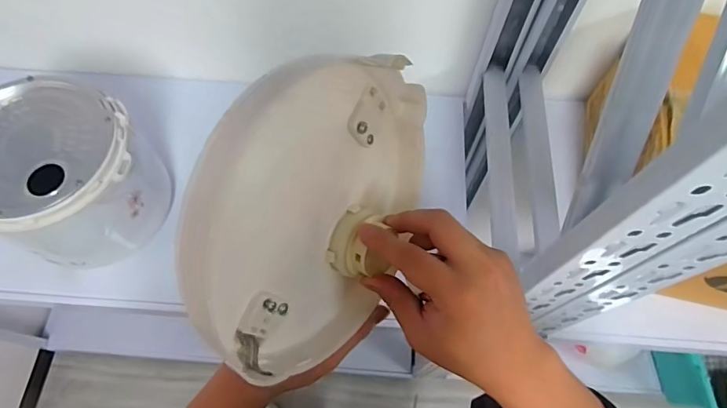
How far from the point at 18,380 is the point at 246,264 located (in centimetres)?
165.4

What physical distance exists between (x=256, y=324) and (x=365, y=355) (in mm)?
1321

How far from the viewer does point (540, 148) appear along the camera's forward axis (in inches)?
25.70

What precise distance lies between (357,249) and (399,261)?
1.76 inches

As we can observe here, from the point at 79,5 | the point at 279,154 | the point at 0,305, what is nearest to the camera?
the point at 279,154

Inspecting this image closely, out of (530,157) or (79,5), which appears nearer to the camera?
(530,157)

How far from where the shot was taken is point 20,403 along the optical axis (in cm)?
144.8

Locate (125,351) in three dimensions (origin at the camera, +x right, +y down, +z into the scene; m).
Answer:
(-0.850, 0.525, 1.613)

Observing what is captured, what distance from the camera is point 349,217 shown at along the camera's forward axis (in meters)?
0.33

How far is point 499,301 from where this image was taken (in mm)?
289

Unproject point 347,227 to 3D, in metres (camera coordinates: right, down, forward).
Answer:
(-0.012, 0.017, 0.328)

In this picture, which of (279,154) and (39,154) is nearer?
(279,154)

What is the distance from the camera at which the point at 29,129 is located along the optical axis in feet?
1.76

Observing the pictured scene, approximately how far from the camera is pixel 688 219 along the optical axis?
0.856ft

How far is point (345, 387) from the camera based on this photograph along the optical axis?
1.52m

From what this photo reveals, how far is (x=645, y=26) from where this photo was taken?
0.28m

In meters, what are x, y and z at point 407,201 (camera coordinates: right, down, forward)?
(0.037, -0.002, 0.384)

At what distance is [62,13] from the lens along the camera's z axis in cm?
109.4

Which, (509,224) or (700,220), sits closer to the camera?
(700,220)

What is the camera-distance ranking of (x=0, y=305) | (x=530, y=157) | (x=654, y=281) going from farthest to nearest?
(x=0, y=305) > (x=530, y=157) > (x=654, y=281)

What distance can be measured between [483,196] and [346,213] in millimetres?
354

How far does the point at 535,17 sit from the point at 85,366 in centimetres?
171.8

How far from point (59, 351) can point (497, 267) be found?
1718 millimetres
